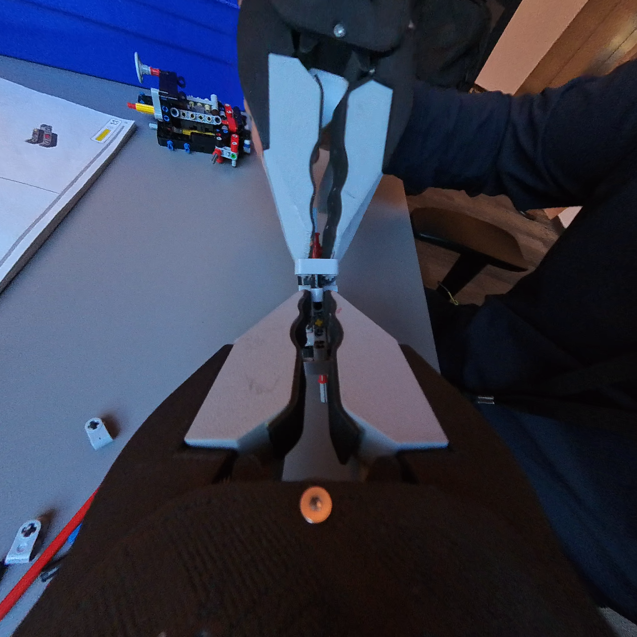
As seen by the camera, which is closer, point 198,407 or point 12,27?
point 198,407

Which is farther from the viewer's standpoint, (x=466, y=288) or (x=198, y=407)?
(x=466, y=288)

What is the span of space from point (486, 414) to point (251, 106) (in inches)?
12.58

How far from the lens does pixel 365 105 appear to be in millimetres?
137

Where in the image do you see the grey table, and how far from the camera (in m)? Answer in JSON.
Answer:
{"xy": [155, 275], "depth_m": 0.206}

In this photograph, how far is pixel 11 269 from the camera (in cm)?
17.0

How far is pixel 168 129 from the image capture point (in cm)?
28.6

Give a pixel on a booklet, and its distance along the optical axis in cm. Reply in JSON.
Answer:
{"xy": [44, 165], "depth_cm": 21.7}

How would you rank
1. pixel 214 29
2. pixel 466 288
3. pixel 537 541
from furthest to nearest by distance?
pixel 466 288 → pixel 214 29 → pixel 537 541

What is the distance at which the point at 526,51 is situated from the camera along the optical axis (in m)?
3.538

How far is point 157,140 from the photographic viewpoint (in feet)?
0.941

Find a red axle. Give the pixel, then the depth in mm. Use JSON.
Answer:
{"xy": [44, 558], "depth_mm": 116}

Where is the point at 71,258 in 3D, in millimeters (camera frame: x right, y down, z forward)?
(-177, -43, 192)

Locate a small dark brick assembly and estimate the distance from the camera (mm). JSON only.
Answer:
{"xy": [319, 324], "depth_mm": 139}

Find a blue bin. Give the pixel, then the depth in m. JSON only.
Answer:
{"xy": [103, 34], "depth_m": 0.278}

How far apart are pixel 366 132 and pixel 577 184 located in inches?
11.48

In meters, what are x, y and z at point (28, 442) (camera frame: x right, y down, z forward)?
(-0.148, 0.063, 0.136)

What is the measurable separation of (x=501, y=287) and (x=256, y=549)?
1.981 m

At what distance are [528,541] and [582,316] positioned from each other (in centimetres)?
26.1

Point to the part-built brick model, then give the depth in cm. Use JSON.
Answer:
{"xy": [196, 124], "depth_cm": 29.2}

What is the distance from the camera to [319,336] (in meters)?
0.142

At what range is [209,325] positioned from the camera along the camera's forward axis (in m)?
0.201

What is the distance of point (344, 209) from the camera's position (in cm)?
14.0
